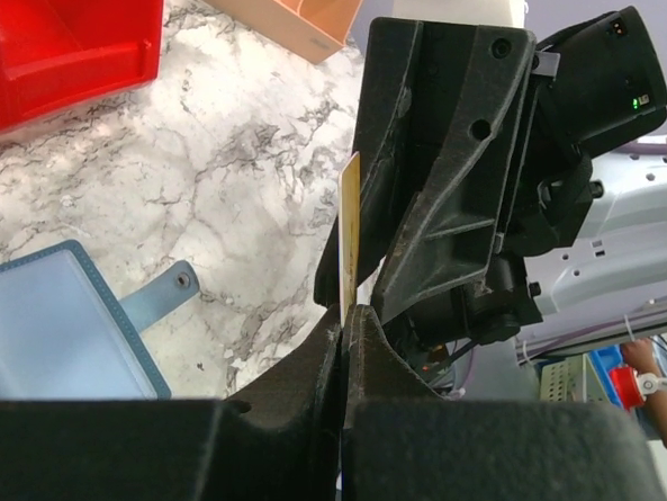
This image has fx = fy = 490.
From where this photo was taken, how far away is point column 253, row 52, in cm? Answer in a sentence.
The distance from the camera to point column 253, row 52 comes out to 47.9 cm.
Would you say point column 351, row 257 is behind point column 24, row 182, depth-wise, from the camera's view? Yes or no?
no
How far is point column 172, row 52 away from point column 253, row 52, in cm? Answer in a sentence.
Point column 172, row 52 and point column 253, row 52 sit about 10.9 cm from each other.
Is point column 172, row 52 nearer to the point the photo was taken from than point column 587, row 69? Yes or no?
no
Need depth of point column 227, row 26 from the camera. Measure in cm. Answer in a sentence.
Point column 227, row 26 sits 45.8 cm from the camera.
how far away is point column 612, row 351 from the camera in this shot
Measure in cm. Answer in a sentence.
The depth of point column 612, row 351 is 96.3 cm.
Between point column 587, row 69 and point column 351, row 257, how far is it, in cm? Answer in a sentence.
A string stretched from point column 351, row 257 to point column 587, row 69 would measure 18.5 cm.
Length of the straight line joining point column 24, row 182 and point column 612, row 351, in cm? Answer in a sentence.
Point column 612, row 351 lies at a distance from point column 24, row 182 of about 104.6 cm.
